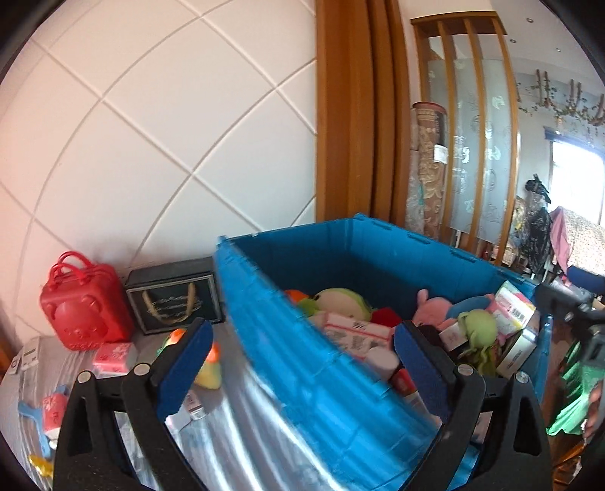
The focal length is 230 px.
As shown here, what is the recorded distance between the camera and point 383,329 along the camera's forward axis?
32.8 cm

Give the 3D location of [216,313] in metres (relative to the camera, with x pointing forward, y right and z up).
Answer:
(0.621, -0.241, -0.167)

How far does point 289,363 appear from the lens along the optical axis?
227mm

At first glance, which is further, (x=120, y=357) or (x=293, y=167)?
(x=293, y=167)

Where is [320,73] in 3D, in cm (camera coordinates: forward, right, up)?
(61.0, 6.5, 62.1)

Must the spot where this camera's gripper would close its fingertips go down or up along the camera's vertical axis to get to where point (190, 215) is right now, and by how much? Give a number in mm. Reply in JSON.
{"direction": "up", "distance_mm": 156}

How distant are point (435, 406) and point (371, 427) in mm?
99

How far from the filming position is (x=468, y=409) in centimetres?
4.5

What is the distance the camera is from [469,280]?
37.2 cm

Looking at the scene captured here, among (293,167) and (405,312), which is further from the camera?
(293,167)

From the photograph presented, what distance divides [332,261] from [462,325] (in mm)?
394

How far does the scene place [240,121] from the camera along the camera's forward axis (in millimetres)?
626

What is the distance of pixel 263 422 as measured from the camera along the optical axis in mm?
357

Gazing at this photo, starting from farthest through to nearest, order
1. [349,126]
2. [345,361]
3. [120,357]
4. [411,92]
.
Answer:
[411,92] > [349,126] > [120,357] > [345,361]

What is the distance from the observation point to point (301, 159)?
31.02 inches

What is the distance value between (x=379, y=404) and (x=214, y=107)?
0.771 metres

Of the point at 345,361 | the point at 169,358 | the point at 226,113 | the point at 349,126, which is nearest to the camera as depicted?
the point at 169,358

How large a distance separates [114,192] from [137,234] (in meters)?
0.152

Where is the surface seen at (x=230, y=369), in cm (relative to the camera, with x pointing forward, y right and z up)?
(47.8, -16.3, -26.7)

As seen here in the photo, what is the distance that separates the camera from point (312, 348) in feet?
0.650

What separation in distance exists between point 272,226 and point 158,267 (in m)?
0.417

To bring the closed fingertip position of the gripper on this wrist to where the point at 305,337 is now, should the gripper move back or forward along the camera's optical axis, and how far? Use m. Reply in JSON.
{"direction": "forward", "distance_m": 0.076}

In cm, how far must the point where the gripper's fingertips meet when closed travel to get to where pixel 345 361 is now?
7.3

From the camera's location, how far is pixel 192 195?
2.075ft

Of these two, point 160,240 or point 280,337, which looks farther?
point 160,240

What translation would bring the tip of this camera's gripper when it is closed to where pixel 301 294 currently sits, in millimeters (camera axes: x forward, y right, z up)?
(408, 2, -57)

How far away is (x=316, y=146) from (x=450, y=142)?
0.894 metres
